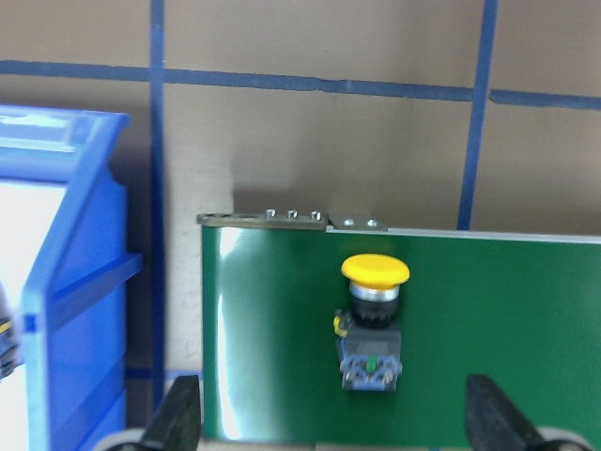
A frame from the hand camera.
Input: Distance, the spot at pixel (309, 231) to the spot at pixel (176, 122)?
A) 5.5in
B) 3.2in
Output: A
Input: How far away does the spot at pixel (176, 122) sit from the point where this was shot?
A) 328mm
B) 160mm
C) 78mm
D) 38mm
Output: A
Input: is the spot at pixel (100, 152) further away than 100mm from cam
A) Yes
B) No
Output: A
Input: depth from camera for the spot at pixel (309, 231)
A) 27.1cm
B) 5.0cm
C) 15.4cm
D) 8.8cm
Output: A
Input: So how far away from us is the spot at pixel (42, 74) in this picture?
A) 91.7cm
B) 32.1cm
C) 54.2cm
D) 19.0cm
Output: B
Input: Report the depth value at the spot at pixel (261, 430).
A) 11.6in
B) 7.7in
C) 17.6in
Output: A
